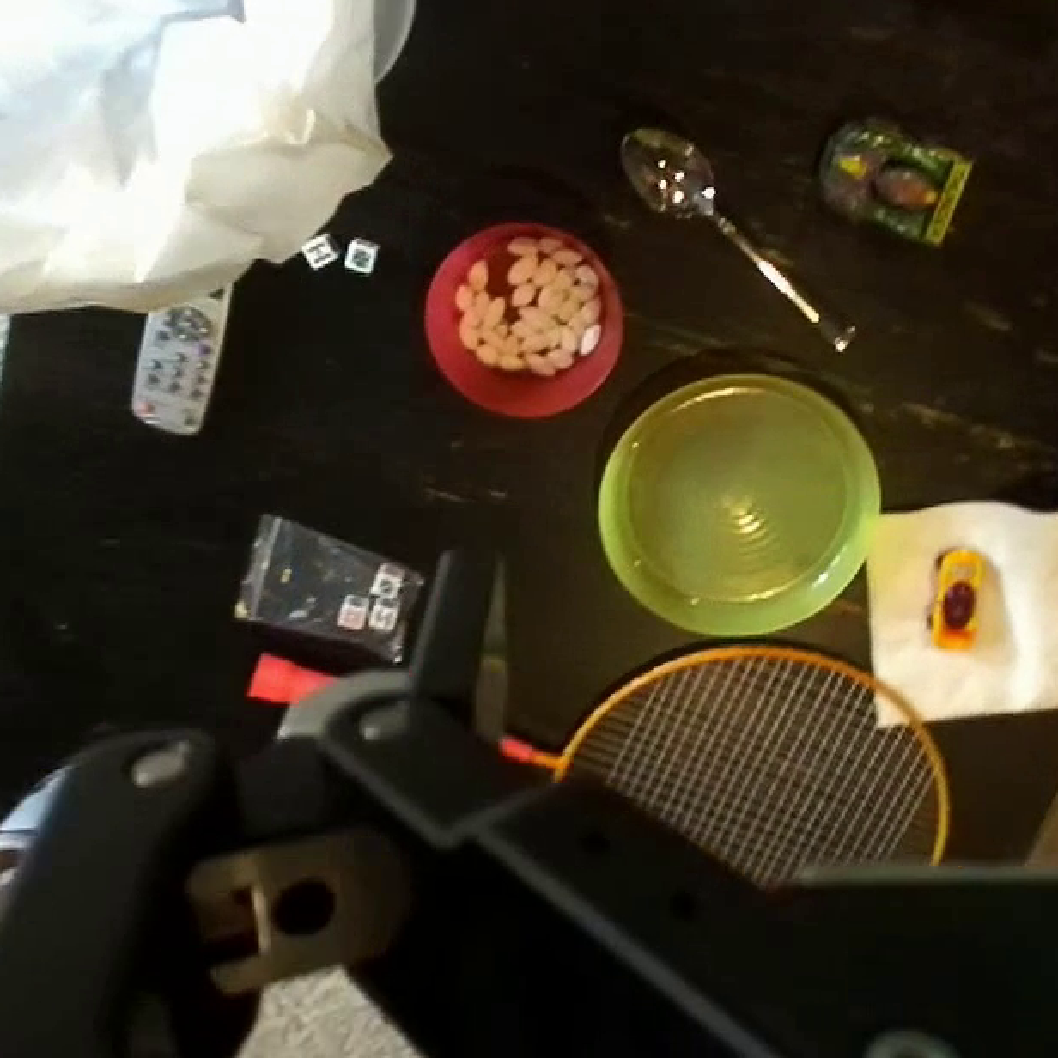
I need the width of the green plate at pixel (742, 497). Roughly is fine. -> Approximately 19 cm.
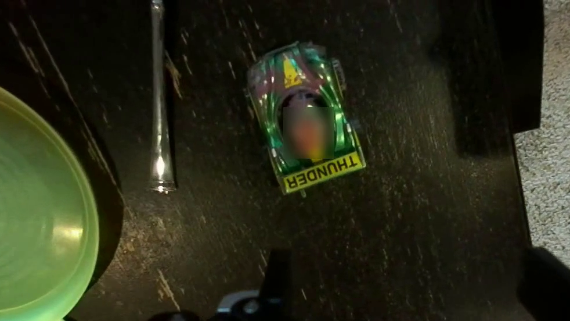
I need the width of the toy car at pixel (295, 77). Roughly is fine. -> Approximately 5 cm.
